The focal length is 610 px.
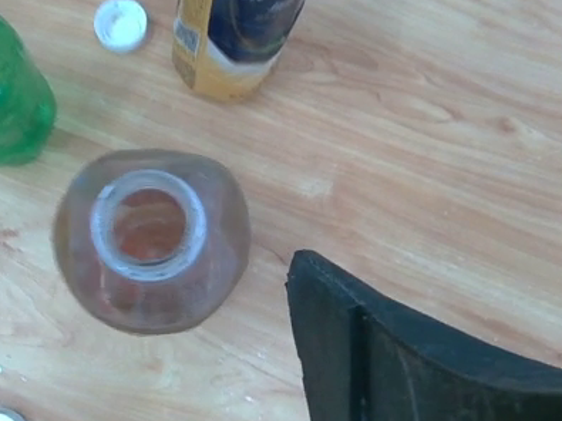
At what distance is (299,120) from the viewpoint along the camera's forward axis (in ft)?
1.18

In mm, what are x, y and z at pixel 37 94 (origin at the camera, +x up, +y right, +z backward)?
(56, -117, -279)

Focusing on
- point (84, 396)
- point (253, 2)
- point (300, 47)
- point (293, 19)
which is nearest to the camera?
point (253, 2)

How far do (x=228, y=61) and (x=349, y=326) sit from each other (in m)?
0.21

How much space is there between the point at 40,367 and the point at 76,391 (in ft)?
0.07

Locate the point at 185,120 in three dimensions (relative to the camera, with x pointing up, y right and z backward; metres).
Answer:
(0.052, -0.055, -0.347)

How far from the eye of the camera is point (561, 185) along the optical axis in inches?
14.87

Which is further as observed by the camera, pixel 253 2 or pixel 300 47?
pixel 300 47

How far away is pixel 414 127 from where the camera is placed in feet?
1.21

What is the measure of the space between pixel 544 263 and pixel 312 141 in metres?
0.14

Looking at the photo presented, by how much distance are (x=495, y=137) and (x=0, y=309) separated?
0.29 meters

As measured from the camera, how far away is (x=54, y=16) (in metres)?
0.34

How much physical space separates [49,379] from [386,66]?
0.26m

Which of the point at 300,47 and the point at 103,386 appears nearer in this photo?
the point at 103,386

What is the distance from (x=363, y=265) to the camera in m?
0.35

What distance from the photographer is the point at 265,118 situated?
1.166 ft

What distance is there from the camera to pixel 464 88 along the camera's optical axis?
0.38 m

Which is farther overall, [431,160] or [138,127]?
[431,160]

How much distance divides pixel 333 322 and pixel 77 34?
0.29 m

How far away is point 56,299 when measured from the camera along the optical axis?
31.8 cm

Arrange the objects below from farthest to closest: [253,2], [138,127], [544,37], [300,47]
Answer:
[544,37]
[300,47]
[138,127]
[253,2]

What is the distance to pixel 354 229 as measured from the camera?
35.3 centimetres

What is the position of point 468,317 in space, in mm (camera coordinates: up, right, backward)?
(-57, 98, -356)
